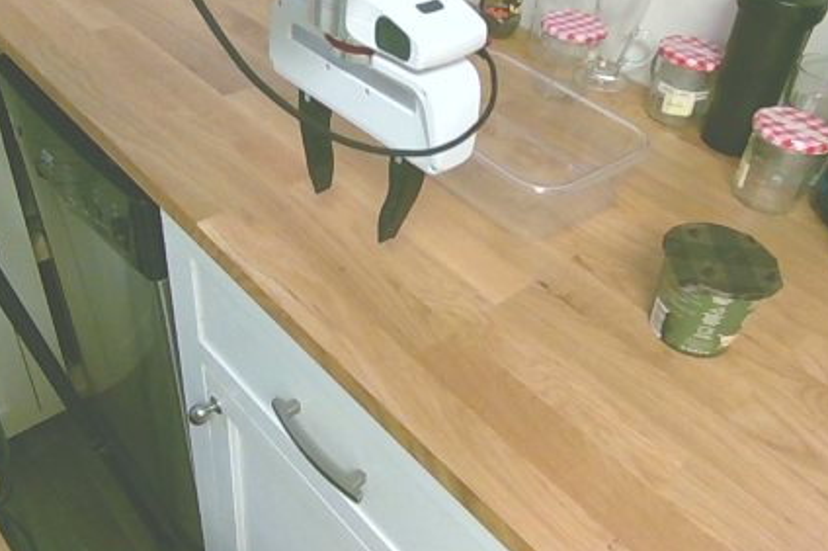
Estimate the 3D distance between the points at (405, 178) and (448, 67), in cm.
10.2
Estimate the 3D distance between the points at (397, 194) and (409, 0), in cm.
14.9
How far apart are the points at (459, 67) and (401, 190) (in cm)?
11.4
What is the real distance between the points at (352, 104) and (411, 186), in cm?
7.7
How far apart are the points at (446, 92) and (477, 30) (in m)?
0.05
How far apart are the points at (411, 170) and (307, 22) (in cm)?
13.6
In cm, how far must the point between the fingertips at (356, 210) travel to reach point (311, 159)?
5.8
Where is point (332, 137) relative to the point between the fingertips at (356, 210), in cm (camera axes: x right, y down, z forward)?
-1.9, -6.1, -0.6
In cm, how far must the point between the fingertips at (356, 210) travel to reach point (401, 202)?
6.8
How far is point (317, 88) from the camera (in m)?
0.60
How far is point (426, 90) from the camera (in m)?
0.50
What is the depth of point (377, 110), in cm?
55.4
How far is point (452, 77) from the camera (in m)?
0.51
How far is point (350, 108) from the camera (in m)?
0.58
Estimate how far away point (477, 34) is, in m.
0.51
